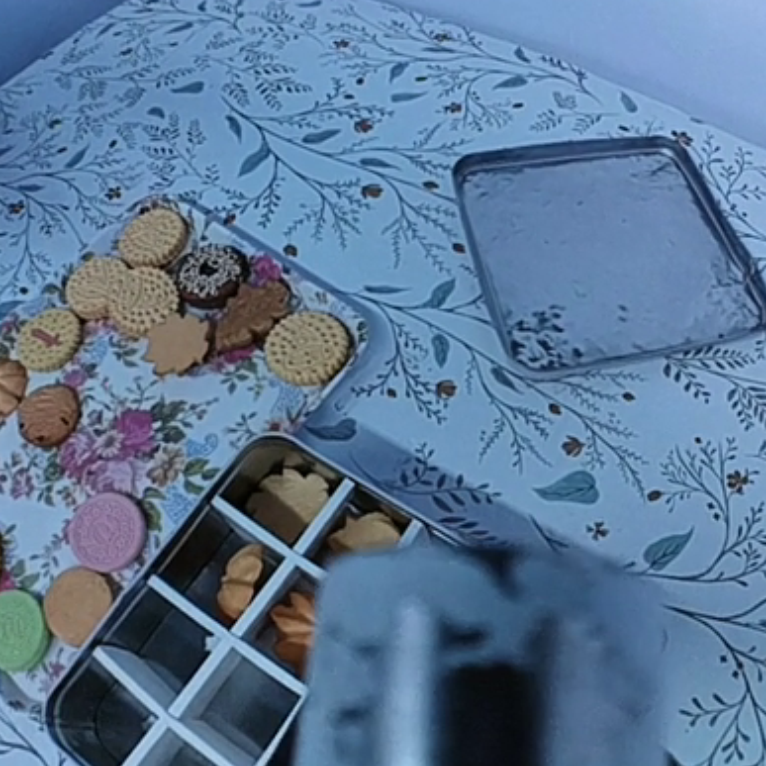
Question: If I widen the canvas only on the side where the brown chip cookie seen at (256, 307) lies relative to the gripper, do I extend the right or left edge?
Answer: left

Question: To tow the brown chip cookie further from the centre of the photo, which side of it should the rope be tied to, left or right?
Answer: left

